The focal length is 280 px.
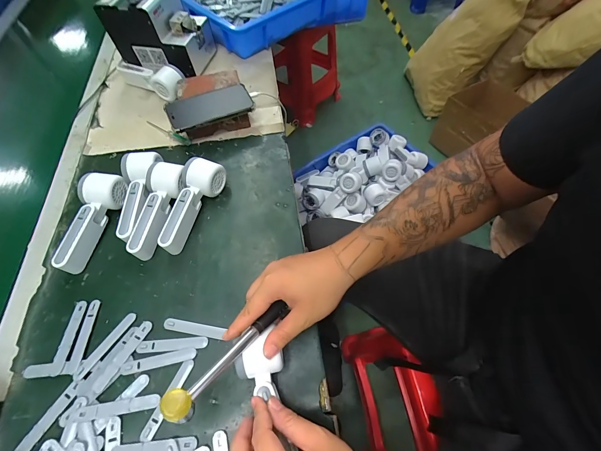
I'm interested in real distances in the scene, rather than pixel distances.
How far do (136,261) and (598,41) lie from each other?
1.724 m

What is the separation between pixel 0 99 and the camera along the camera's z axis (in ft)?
4.416

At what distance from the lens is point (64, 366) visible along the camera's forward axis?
1.215 ft

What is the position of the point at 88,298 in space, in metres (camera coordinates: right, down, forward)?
(-0.312, 0.107, 0.418)

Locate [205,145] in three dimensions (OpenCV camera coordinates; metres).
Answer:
(-0.190, -0.161, 0.571)

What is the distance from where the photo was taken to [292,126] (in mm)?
1666

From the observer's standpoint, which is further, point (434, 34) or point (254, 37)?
point (434, 34)

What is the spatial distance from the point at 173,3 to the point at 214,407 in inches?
29.53

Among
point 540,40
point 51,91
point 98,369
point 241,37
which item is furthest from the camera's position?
point 51,91

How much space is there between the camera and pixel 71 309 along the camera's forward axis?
1.349ft

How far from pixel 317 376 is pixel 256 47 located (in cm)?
71.6

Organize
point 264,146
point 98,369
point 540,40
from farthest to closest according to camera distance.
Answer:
point 540,40
point 264,146
point 98,369

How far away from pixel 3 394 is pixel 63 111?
1.661 metres

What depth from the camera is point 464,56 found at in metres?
1.394

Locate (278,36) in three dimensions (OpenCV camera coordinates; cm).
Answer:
(-5.6, -49.0, 73.7)

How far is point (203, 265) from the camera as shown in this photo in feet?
1.452

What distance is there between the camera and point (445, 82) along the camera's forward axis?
5.140 feet

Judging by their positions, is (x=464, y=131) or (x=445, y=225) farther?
(x=464, y=131)

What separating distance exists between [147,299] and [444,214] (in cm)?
42.3

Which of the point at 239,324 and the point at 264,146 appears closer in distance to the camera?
the point at 239,324

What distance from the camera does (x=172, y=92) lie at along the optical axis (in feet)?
2.000

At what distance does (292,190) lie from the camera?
0.511 m

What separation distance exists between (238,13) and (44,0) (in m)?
1.126
